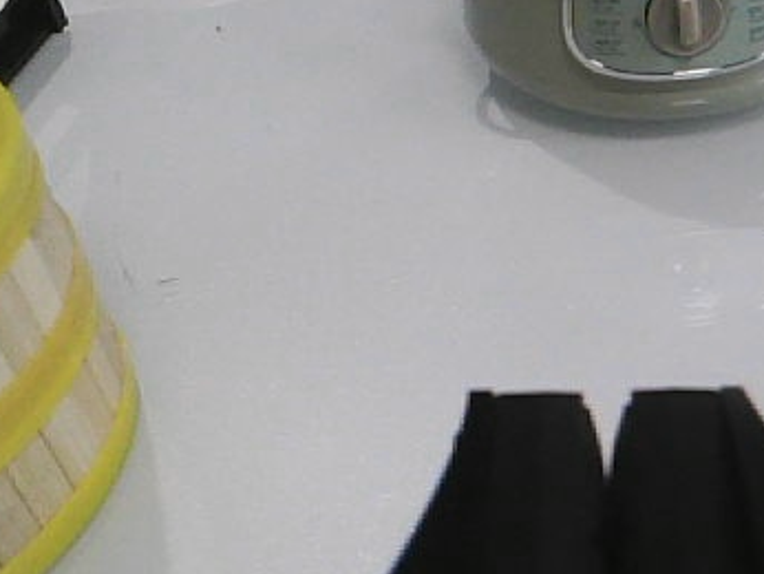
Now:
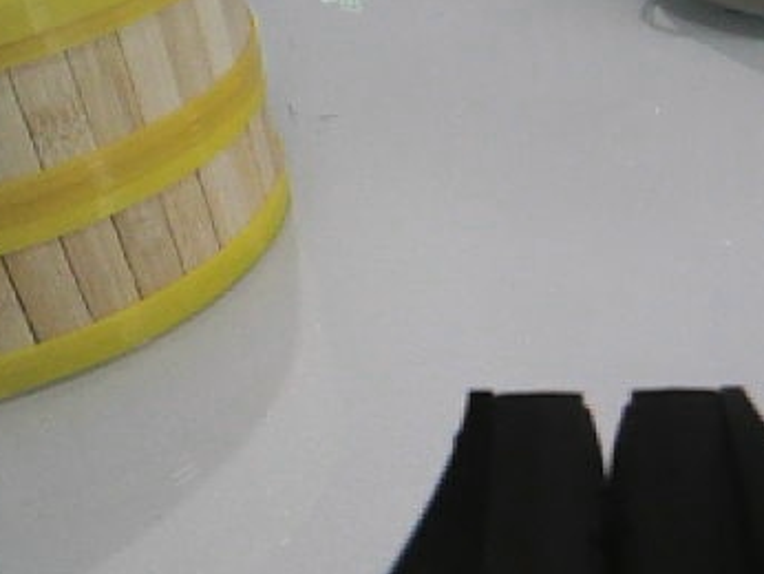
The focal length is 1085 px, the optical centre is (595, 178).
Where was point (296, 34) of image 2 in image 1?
[122, 165]
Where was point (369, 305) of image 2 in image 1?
[236, 529]
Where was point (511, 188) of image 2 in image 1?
[364, 359]
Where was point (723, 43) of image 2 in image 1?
[559, 144]
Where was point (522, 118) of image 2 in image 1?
[368, 262]
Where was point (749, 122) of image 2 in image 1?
[590, 248]
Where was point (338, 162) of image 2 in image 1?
[185, 339]
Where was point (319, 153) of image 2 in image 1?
[163, 330]
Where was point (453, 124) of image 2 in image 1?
[299, 277]
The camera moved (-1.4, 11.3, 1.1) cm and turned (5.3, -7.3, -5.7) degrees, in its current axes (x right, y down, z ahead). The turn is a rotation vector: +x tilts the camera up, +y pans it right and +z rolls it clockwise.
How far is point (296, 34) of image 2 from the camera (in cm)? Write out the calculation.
Match in image 1: (122, 165)
Lens distortion: small
Without the rotation = (122, 165) rotated by (-5.3, 7.3, 5.7) degrees = (277, 226)
Parallax in y = 226 - 34 = 192 px
Pixels from centre = 226 - 178 = 48 px
Depth = (focal length * move down - pixels from centre * move ahead) / parallax = (1085 * 11.3 - 48 * 1.1) / 192 = (12260.5 - 52.8) / 192 = 12207.7 / 192 = 63.6 cm
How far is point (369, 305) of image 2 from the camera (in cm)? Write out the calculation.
Match in image 1: (236, 529)
Lens distortion: small
Without the rotation = (236, 529) rotated by (-5.3, 7.3, 5.7) degrees = (337, 598)
Parallax in y = 598 - 305 = 293 px
Pixels from centre = 598 - 178 = 420 px
Depth = (focal length * move down - pixels from centre * move ahead) / parallax = (1085 * 11.3 - 420 * 1.1) / 293 = (12260.5 - 462) / 293 = 11798.5 / 293 = 40.3 cm
